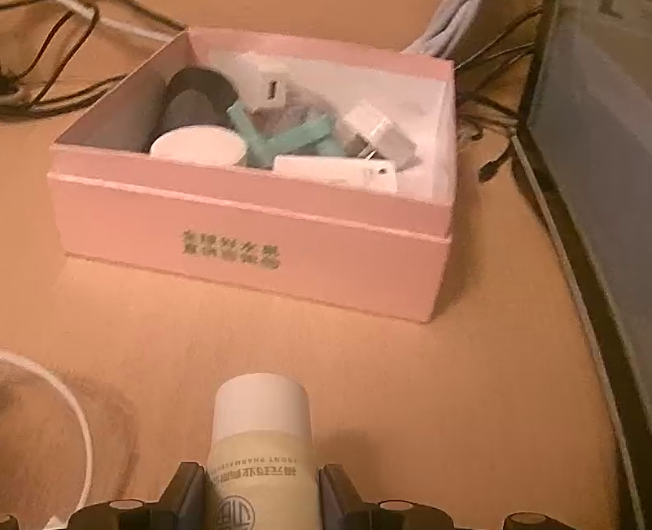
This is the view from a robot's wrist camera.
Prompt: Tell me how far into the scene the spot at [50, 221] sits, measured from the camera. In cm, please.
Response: 33.9 cm

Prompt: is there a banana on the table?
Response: no, there isn't one

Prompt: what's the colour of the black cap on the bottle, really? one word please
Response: white

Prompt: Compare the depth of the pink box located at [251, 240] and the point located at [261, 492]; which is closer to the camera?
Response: the point located at [261, 492]

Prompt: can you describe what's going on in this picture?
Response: an open pink box sits on a light brown desk, filled with odds and ends like white plugs, a teal item and something dark and rounded. a black gripper at the bottom is around a pale bottle with a white cap. there are cables along the back and left, and a dark-framed screen or panel on the right.

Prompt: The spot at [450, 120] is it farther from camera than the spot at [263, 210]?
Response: yes

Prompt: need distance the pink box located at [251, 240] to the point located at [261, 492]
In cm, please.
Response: 17.9 cm

